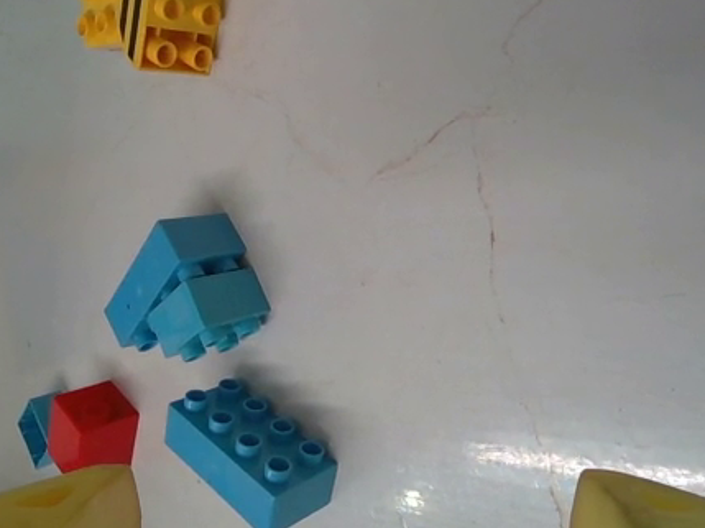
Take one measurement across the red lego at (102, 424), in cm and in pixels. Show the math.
Physical span ~ 4.5 cm
Edge pixels: (50, 431), (136, 421)
Span in the image = sqrt((136 - 50)**2 + (431 - 421)**2) = 87 px
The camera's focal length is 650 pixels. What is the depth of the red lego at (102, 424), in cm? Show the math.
Distance = focal length * physical span / span in the image = 650 * 4.5 / 87 = 33.6 cm
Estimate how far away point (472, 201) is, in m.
0.183
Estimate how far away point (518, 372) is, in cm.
18.0
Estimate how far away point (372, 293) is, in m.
0.213
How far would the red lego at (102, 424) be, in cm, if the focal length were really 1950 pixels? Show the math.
Distance = focal length * physical span / span in the image = 1950 * 4.5 / 87 = 100.9 cm
